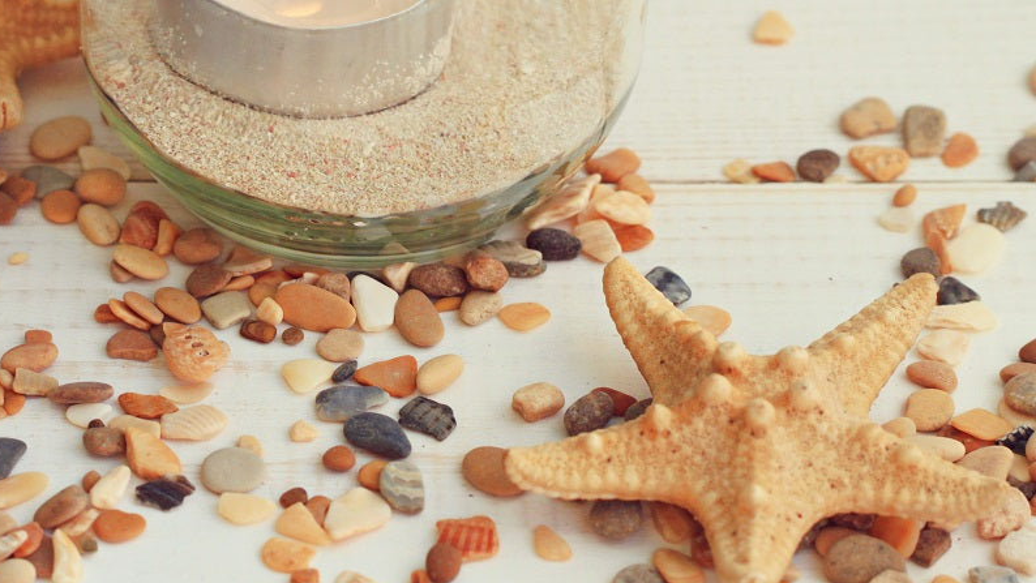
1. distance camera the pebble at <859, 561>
304 mm.
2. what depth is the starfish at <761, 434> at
299 mm.
